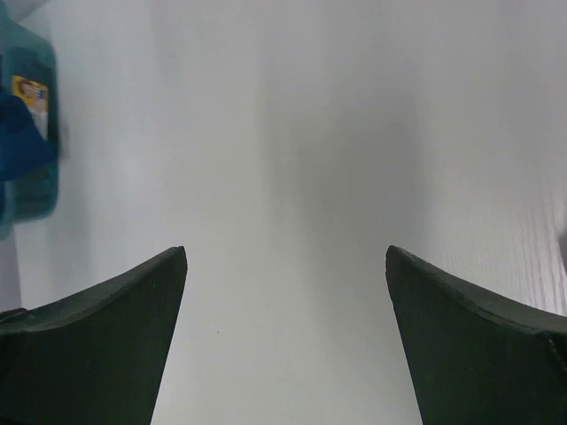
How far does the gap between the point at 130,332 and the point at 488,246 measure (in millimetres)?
292

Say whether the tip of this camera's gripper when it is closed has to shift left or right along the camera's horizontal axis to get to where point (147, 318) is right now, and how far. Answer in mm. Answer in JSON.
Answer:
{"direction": "left", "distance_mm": 42}

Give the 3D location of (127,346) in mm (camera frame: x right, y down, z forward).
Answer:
(-44, 37, 95)

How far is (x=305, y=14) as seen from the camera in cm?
36.3

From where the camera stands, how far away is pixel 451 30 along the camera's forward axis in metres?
0.300

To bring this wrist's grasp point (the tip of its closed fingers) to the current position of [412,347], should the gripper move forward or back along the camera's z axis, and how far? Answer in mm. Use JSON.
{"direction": "back", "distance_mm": 31}

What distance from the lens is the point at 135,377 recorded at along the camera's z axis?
0.329 feet

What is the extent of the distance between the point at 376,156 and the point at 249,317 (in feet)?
0.770

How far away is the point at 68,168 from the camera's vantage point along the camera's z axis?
571 mm

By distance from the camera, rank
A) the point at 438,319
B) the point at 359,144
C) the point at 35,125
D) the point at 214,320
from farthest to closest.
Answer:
the point at 35,125 > the point at 214,320 > the point at 359,144 > the point at 438,319

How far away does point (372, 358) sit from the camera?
0.343 meters

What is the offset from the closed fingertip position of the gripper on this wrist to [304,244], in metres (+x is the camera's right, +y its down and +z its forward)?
(0.022, 0.017, 0.225)

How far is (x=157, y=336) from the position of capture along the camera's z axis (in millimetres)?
117

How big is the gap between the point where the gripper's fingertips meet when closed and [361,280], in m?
0.217

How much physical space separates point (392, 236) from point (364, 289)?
6.0 cm

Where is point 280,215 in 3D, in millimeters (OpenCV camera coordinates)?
(-5, 3, 387)

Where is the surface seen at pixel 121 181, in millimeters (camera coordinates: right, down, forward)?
(-242, -48, 514)

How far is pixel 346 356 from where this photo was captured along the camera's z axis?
356 millimetres

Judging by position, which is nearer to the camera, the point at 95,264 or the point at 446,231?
the point at 446,231

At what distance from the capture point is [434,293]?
0.099 m

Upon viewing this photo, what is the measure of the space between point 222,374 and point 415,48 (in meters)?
0.423

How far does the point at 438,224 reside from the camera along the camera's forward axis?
0.311 m

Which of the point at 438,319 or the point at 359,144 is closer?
the point at 438,319

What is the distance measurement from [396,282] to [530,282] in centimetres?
21.5

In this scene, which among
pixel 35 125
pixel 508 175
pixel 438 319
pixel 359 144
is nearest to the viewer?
pixel 438 319

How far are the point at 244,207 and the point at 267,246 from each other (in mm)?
54
